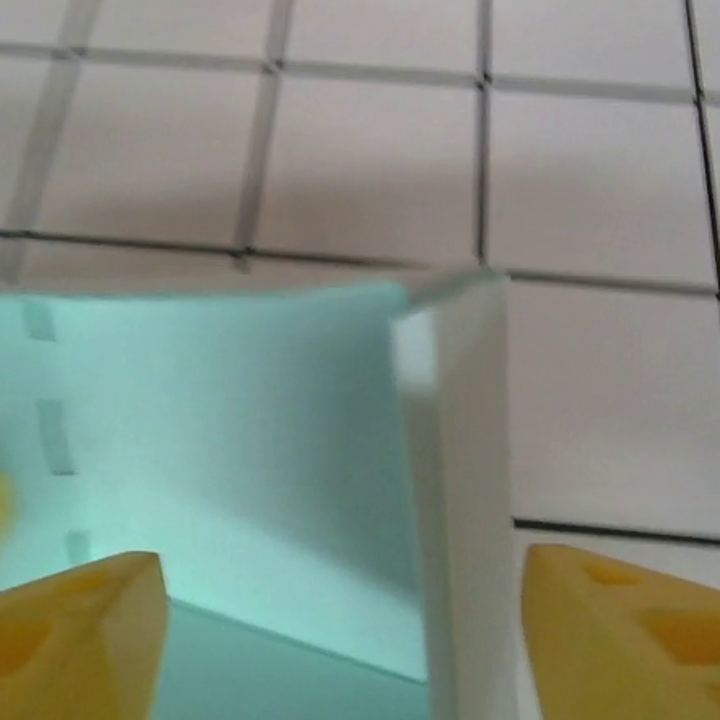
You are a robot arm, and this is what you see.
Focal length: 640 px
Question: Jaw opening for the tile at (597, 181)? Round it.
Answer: 9 cm

